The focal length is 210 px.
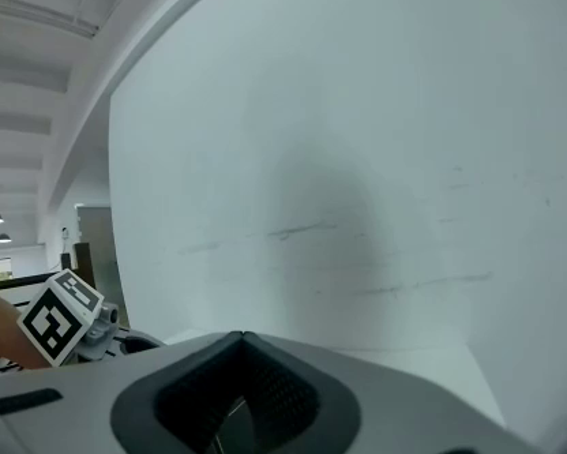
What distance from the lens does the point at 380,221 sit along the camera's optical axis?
0.40 metres

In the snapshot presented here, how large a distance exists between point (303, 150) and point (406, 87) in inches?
10.20

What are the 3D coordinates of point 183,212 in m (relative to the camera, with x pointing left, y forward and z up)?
(0.325, 0.621, 0.052)

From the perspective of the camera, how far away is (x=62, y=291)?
12.1 centimetres

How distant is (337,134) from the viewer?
0.43 m

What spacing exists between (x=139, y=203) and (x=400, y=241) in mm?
910

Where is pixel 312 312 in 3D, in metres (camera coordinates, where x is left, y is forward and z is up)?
(-0.072, 0.458, -0.196)

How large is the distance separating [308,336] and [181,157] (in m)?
0.66

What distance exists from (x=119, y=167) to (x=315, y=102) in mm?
981

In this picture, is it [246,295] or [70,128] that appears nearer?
[246,295]

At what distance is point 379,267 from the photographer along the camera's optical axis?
1.321ft

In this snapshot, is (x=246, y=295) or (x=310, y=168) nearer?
(x=310, y=168)

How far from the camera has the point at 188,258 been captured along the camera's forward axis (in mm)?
619

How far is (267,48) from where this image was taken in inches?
18.91

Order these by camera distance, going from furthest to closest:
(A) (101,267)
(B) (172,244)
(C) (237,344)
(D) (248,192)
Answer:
1. (A) (101,267)
2. (B) (172,244)
3. (D) (248,192)
4. (C) (237,344)

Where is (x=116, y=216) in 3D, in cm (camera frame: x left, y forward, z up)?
(85.3, 84.9, 6.7)

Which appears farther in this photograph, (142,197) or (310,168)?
(142,197)

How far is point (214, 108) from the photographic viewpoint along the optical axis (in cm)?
55.7

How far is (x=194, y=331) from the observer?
599 mm

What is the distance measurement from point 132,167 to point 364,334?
1.05 meters

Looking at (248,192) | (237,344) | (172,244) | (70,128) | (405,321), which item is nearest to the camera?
(237,344)

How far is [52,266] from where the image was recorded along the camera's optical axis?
2.35 m

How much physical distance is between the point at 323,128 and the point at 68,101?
9.468ft
